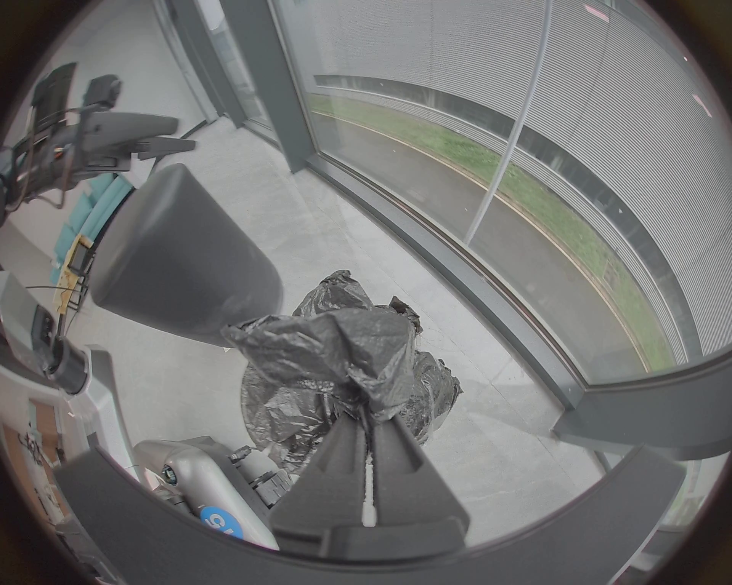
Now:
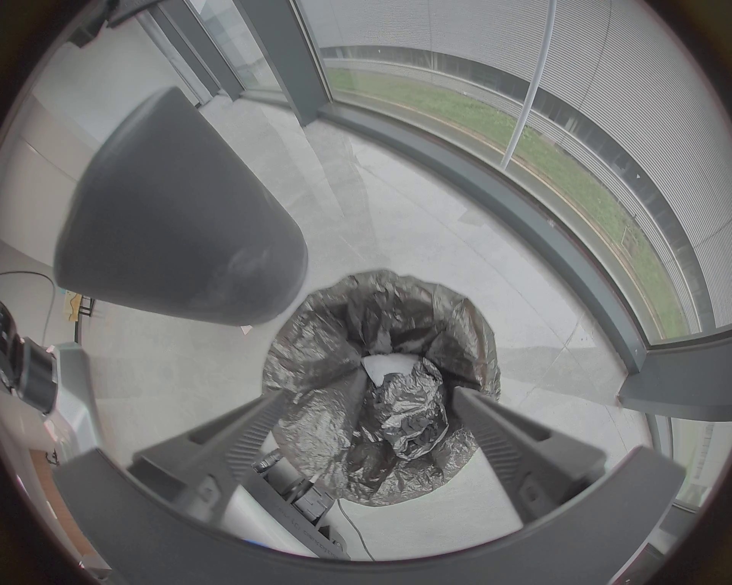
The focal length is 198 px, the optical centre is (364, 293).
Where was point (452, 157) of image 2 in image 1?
[407, 219]
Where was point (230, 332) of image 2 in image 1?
[215, 350]
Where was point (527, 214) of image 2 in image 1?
[464, 271]
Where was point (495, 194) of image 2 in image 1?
[438, 253]
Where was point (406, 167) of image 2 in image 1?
[370, 225]
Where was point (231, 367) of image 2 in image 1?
[214, 379]
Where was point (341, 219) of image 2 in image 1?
[312, 267]
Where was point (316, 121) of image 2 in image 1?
[303, 170]
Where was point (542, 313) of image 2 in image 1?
[469, 354]
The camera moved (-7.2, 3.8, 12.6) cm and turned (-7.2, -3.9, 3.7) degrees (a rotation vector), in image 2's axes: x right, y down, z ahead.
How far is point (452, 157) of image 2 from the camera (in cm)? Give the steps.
In image 1: (407, 219)
Lens distortion: too large to triangulate
Depth ≈ 43.2 cm
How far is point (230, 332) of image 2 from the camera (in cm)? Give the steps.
In image 1: (215, 350)
Lens distortion: too large to triangulate
Depth ≈ 47.7 cm
